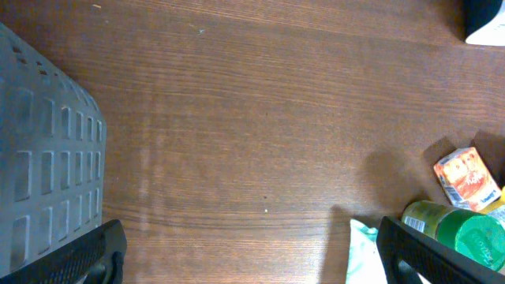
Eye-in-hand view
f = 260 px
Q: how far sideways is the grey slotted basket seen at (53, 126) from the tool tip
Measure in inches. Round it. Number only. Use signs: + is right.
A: -6
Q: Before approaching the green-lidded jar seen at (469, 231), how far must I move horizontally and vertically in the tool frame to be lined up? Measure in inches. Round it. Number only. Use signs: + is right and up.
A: [9, -5]
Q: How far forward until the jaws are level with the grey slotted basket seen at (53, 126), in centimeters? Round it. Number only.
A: 10
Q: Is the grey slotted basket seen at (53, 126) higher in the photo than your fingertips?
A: yes
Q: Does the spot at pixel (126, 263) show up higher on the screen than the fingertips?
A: no
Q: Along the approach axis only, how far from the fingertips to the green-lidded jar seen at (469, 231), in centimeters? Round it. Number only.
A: 13
